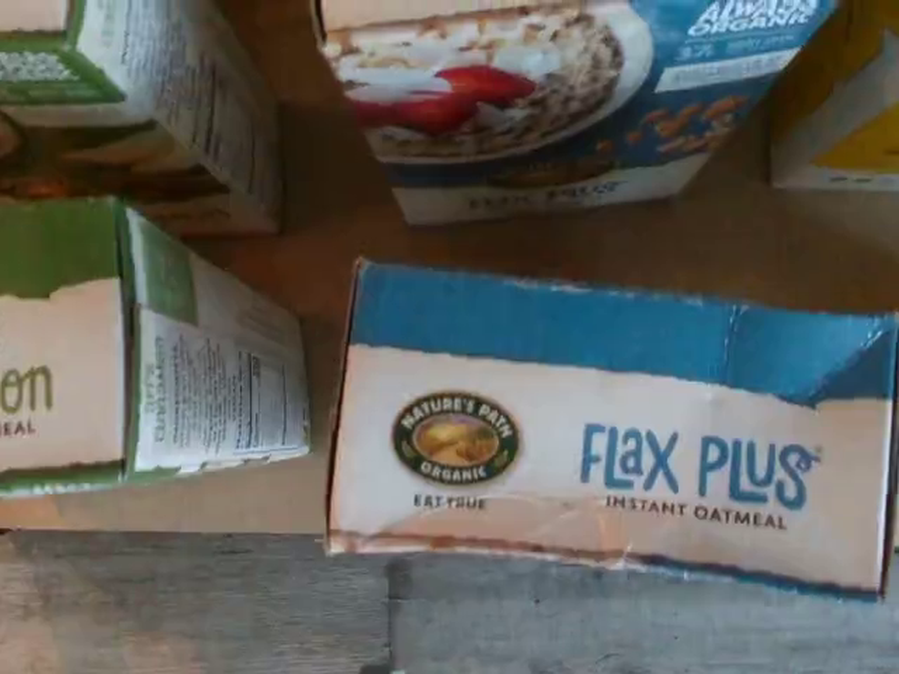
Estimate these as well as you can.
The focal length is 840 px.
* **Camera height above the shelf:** 390 mm
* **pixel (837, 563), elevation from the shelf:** 199 mm
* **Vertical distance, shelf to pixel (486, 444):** 196 mm
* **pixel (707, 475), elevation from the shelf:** 195 mm
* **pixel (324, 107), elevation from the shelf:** 0 mm
